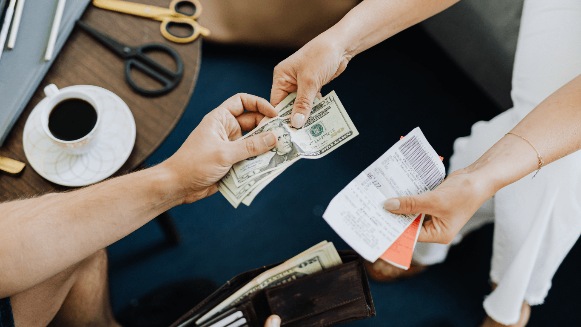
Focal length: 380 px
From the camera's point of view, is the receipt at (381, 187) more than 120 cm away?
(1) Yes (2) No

2

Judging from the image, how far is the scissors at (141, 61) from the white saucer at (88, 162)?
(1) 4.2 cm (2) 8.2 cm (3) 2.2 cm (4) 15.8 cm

4

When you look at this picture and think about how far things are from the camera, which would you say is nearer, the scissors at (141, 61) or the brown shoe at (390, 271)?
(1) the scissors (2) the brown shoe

1

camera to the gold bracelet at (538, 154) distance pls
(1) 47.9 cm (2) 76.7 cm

1

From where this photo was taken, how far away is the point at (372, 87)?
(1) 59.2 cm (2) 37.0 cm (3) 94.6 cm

3

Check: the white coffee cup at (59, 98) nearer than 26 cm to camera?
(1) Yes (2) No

2

